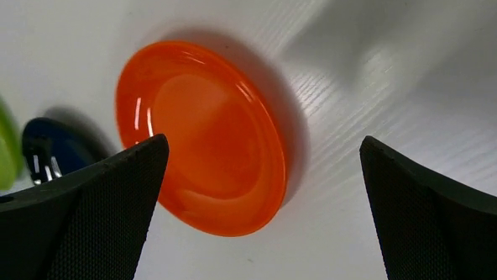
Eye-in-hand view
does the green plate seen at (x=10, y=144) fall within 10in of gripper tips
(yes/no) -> no
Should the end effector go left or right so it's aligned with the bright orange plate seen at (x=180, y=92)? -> From the hand's current position, the bright orange plate seen at (x=180, y=92) is to the left.
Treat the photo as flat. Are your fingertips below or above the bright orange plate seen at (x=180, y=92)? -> In the photo, the fingertips are below the bright orange plate seen at (x=180, y=92).
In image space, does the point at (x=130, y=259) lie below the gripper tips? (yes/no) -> Yes.
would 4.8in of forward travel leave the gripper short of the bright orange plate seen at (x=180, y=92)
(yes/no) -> no
